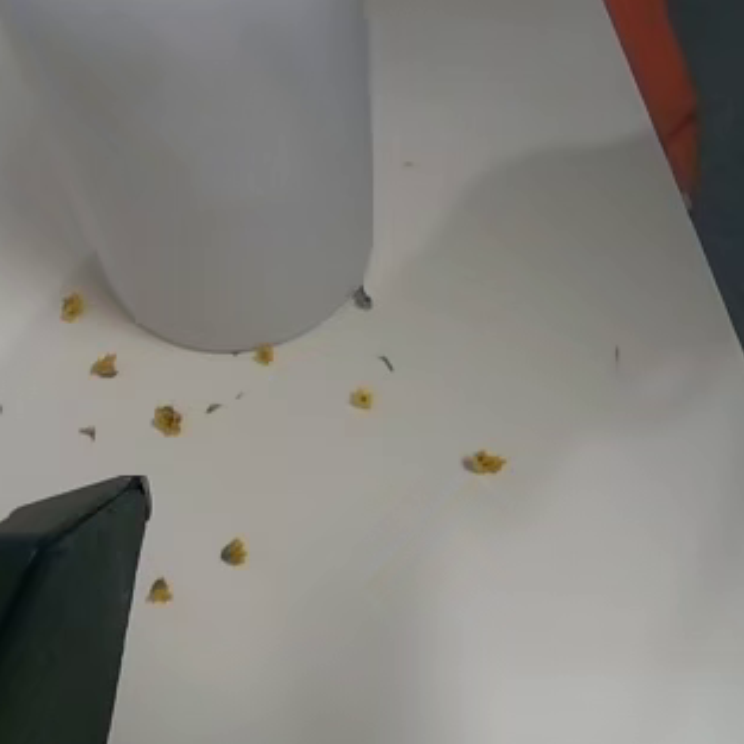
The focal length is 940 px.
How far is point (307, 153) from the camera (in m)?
0.200
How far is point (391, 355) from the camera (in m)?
0.242
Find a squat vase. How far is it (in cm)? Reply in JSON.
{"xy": [186, 105], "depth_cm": 17.6}
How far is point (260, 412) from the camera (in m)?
0.235
